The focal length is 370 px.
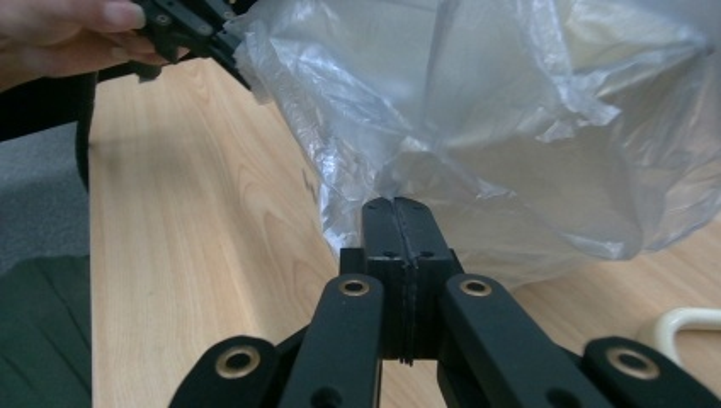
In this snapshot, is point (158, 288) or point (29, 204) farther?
point (29, 204)

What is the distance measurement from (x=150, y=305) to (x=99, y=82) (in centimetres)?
40.0

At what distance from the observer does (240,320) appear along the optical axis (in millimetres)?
228

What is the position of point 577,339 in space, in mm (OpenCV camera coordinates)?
(124, 77, 209)

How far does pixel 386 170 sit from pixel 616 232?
0.111m

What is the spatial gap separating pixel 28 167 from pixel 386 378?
164.1 centimetres

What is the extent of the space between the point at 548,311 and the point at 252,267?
7.57 inches

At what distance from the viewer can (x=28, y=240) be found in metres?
1.063

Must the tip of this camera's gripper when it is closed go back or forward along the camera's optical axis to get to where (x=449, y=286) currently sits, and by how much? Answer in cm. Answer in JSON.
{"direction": "back", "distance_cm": 4.1}

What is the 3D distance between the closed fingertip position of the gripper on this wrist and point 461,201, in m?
0.037

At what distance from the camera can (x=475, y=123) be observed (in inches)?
4.59

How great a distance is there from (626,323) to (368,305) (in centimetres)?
22.0

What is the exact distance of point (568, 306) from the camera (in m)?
0.223

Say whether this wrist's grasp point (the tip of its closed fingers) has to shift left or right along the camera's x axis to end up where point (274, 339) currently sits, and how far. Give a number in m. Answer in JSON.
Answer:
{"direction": "left", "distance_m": 0.059}

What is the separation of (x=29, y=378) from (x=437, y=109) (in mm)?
320

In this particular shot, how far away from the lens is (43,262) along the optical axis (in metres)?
0.324

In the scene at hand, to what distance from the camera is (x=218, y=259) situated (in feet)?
0.863

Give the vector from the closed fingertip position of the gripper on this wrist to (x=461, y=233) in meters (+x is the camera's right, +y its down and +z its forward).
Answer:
(0.032, 0.006, 0.035)

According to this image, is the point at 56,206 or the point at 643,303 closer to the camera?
the point at 643,303

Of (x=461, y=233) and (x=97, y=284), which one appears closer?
(x=461, y=233)

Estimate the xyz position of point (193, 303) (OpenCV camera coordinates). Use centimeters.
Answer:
(-10.8, 6.5, 23.8)

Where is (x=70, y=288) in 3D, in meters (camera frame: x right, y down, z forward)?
(-0.238, 0.070, 0.301)

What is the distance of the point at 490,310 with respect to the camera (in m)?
0.064

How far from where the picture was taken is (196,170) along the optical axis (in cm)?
33.9

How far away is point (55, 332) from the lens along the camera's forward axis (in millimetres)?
273

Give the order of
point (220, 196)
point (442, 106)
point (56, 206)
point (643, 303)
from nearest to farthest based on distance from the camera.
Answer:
point (442, 106)
point (643, 303)
point (220, 196)
point (56, 206)

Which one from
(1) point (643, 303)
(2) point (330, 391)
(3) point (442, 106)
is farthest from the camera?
(1) point (643, 303)
